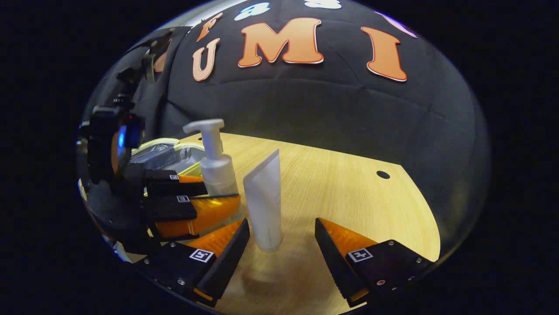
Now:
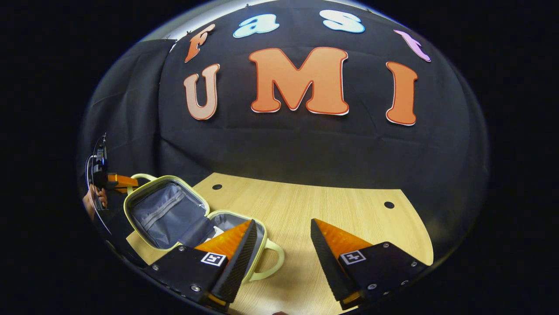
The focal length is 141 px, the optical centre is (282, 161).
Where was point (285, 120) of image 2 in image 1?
[265, 71]
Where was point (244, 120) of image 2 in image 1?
[233, 75]
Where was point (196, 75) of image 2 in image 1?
[202, 48]
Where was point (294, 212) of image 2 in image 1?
[258, 158]
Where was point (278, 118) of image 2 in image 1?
[259, 70]
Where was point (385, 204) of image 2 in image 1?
[378, 172]
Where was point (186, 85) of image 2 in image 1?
[194, 56]
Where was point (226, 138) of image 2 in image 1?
[217, 93]
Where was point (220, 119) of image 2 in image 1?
[214, 78]
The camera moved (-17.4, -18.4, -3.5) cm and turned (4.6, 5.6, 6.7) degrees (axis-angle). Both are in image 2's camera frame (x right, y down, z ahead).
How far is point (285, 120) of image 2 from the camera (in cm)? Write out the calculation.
In image 1: (265, 71)
Lens distortion: too large to triangulate
Depth by eye ~ 51.9 cm
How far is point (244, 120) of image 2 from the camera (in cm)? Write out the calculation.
In image 1: (233, 75)
Lens distortion: too large to triangulate
Depth by eye ~ 55.8 cm
